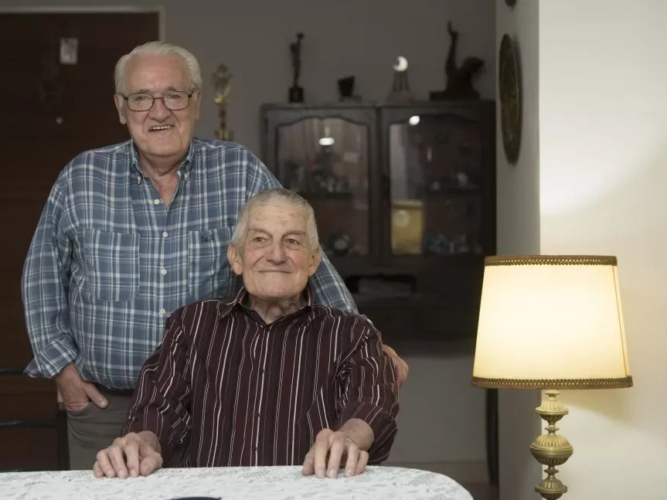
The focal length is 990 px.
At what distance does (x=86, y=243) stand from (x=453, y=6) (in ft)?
11.3

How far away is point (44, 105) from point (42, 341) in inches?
124

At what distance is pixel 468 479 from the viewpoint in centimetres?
516

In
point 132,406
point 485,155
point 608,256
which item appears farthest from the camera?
point 485,155

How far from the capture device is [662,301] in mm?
2623

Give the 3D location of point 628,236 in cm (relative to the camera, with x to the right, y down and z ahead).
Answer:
(78, -3, 263)

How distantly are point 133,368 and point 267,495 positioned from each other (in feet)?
2.74

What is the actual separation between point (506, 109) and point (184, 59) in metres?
1.43

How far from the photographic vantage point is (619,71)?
2.62 meters

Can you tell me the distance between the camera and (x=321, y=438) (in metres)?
1.64

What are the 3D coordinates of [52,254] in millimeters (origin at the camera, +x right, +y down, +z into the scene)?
(-657, 11, 2306)

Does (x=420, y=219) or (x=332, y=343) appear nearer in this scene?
(x=332, y=343)

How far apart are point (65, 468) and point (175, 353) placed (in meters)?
0.57

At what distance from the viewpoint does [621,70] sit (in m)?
2.62

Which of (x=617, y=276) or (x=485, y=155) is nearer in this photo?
(x=617, y=276)

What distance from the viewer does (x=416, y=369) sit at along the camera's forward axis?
17.2 ft

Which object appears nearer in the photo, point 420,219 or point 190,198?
point 190,198

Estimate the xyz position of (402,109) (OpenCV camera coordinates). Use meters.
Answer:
(0.35, -0.71, 4.99)

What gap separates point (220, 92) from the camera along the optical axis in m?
5.09

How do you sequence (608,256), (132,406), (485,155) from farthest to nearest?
1. (485,155)
2. (608,256)
3. (132,406)

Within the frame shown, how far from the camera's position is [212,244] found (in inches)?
88.3

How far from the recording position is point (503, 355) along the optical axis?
235cm

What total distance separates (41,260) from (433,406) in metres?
3.30
